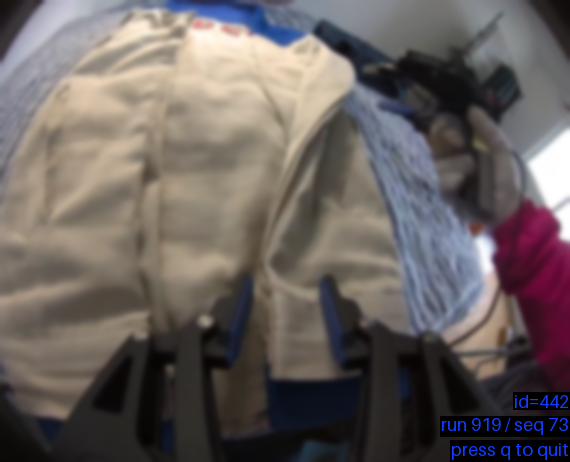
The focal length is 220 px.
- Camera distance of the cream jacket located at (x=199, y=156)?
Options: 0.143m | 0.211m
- 0.143m
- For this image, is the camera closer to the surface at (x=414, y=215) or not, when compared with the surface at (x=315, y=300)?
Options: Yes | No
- No
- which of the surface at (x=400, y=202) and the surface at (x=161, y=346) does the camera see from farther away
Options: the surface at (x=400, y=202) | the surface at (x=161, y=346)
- the surface at (x=400, y=202)
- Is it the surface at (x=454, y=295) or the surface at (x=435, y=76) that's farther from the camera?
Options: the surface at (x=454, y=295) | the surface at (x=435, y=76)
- the surface at (x=454, y=295)
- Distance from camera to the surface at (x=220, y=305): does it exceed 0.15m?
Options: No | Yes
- No
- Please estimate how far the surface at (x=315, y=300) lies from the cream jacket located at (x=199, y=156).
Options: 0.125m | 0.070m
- 0.125m
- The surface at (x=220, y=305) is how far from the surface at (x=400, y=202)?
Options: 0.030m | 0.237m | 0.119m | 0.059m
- 0.237m
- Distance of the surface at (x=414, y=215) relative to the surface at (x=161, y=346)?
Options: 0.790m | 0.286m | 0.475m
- 0.286m
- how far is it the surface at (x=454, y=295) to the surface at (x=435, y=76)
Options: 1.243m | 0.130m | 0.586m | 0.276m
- 0.276m
